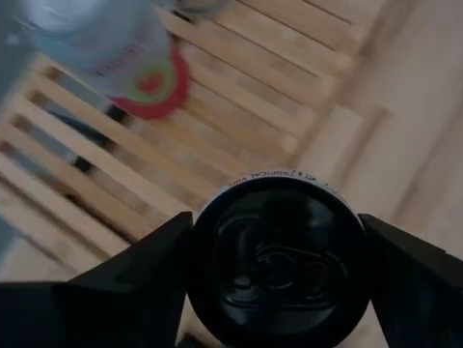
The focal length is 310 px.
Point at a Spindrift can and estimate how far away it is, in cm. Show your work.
Position in the image: (280, 291)
Edges: (191, 259), (362, 257)
Size in the image = √((362 − 191)² + (259 − 257)²) = 171 px
True size ≈ 5.0 cm
Distance from the camera = focal length × true size ÷ size in the image = 310 × 5.0 ÷ 171 = 9.1 cm
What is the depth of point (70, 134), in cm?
27.0
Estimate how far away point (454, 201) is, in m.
0.389
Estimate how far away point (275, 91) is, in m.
0.256
